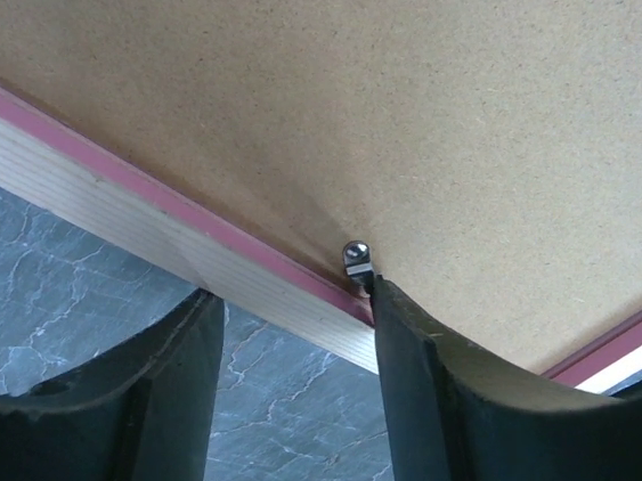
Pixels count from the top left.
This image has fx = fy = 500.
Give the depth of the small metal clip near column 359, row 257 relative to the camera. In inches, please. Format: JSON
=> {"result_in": 5.7}
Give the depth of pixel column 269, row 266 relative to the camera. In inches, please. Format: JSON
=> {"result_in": 5.5}
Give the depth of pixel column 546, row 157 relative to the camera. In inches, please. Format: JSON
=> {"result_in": 5.3}
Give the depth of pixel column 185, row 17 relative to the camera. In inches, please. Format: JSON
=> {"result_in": 3.8}
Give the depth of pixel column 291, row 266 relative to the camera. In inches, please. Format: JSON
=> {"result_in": 5.7}
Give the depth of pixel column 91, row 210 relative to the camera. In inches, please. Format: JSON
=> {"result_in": 4.6}
